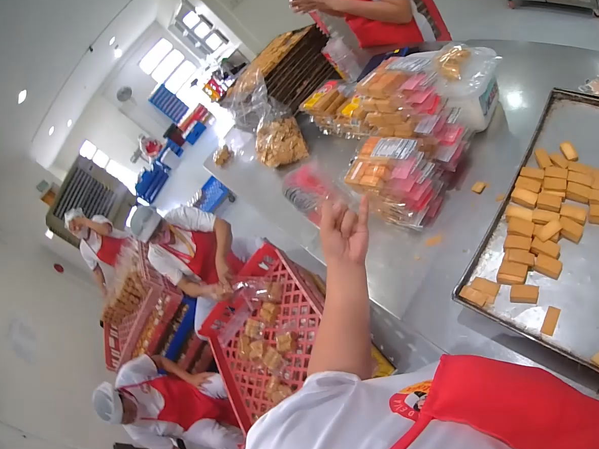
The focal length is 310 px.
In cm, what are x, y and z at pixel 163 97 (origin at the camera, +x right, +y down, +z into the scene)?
(-336.2, -291.7, 643.0)

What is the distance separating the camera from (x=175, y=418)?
124.2 centimetres

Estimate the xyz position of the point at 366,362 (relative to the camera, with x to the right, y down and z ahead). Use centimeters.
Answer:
(9.1, 20.2, 41.8)

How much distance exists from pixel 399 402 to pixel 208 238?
4.840 feet

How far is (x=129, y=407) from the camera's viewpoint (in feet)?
3.354

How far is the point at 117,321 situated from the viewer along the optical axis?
1853 millimetres

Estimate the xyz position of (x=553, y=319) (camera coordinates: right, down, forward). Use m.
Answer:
(0.306, 0.119, 0.276)

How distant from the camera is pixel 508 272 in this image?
1.100 ft

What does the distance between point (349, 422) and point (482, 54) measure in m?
0.634

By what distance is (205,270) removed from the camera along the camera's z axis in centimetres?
159.9

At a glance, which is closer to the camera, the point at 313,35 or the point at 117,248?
the point at 313,35

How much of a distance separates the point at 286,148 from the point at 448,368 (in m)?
0.814

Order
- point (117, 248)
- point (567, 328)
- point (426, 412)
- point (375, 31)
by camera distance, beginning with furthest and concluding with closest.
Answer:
point (117, 248), point (375, 31), point (567, 328), point (426, 412)

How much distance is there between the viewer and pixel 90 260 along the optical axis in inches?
88.43

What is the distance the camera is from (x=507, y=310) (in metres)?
0.324

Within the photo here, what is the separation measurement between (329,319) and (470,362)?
0.222 metres

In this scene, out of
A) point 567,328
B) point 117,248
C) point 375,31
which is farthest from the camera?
point 117,248

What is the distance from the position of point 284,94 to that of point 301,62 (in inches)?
5.53

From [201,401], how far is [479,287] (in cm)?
144.7

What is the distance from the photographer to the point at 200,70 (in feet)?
19.064

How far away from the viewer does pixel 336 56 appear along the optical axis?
95.2 centimetres

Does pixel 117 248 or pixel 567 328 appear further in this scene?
pixel 117 248
